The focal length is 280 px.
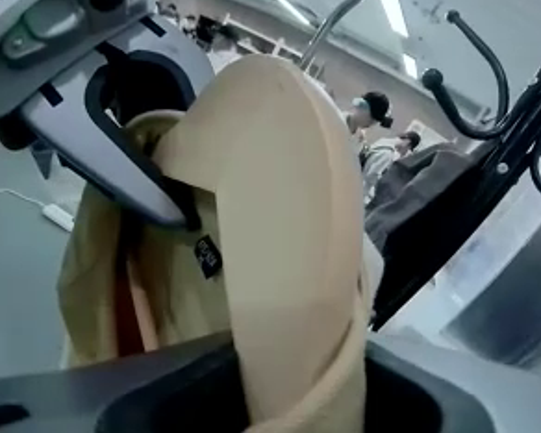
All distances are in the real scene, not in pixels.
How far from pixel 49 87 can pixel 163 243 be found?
0.095 metres

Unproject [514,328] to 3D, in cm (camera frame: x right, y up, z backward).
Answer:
(50.7, -25.5, -45.3)

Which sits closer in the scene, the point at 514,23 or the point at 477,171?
the point at 477,171

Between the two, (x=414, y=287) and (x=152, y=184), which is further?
(x=414, y=287)

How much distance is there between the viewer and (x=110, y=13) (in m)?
0.107

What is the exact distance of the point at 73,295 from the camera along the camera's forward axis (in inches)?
5.57

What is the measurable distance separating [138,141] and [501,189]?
1.111 ft

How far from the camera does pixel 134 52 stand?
125 mm

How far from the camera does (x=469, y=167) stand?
0.851 ft

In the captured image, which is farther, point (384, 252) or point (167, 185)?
point (384, 252)

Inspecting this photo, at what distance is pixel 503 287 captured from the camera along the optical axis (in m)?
0.456

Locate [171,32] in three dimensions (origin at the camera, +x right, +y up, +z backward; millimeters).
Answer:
(-58, 102, -135)

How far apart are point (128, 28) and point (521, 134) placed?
0.344 meters

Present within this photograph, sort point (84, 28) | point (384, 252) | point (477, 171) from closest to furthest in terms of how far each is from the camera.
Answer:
point (84, 28), point (477, 171), point (384, 252)

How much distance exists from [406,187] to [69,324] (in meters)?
0.347

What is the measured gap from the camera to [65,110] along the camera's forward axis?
108 mm

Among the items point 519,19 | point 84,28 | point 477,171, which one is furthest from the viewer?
point 519,19

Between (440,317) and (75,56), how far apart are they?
2.498 feet

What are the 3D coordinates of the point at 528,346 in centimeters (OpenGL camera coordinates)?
(54.5, -30.3, -43.6)

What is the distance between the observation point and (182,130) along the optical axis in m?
0.127

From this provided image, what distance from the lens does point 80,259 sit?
0.459ft

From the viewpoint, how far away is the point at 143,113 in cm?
15.0

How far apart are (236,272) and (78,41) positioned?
13.1cm
